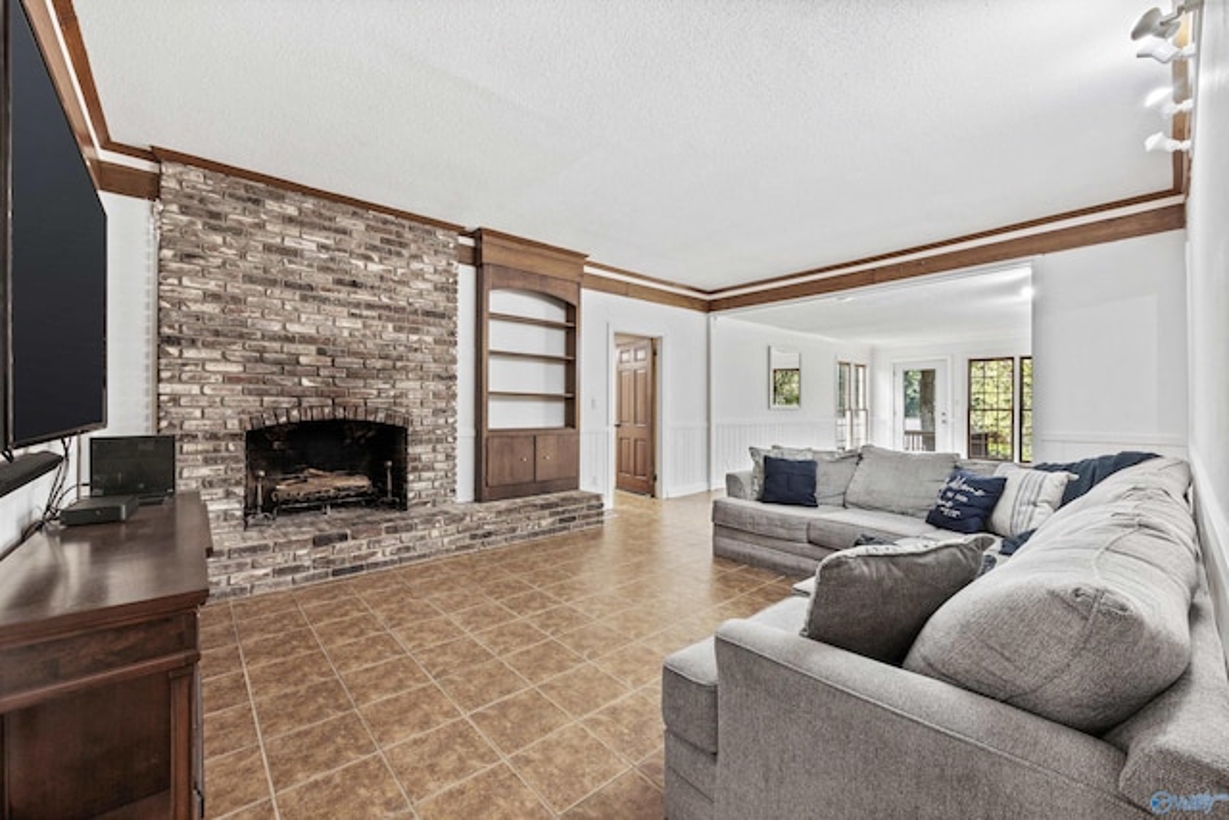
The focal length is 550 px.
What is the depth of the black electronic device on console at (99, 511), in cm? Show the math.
Edges: (59, 513), (138, 506)
Actual size ~ 26.0 cm
Apparent size = sqrt((138 - 59)**2 + (513 - 506)**2) = 79 px
Distance = focal length * actual size / apparent size = 550 * 26.0 / 79 = 181.0 cm
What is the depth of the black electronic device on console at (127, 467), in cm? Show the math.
Edges: (89, 467), (176, 467)
Actual size ~ 34.8 cm
Apparent size = 176 - 89 = 87 px
Distance = focal length * actual size / apparent size = 550 * 34.8 / 87 = 220.0 cm
